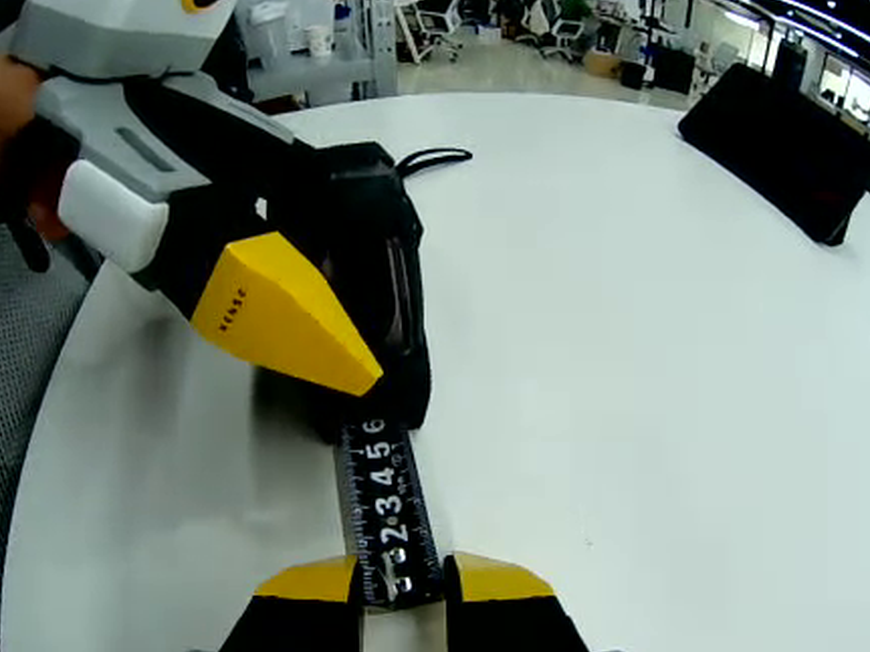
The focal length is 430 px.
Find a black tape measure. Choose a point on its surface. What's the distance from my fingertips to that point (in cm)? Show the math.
Where the fingertips would meet: at (404, 551), depth ≈ 12.5 cm
Black tape measure: at (382, 495), depth ≈ 12.5 cm
Ahead = object depth - fingertip depth = 12.5 - 12.5 = 0.0 cm
Right of the fingertips ≈ -0.7 cm
Down from the fingertips ≈ -1.9 cm
Total distance = √(ahead² + right² + down²) = √(0.0² + (-0.7)² + (-1.9)²) = 2.0 cm
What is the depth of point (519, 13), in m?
3.870
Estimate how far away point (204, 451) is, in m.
0.155
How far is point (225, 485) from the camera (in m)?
0.145
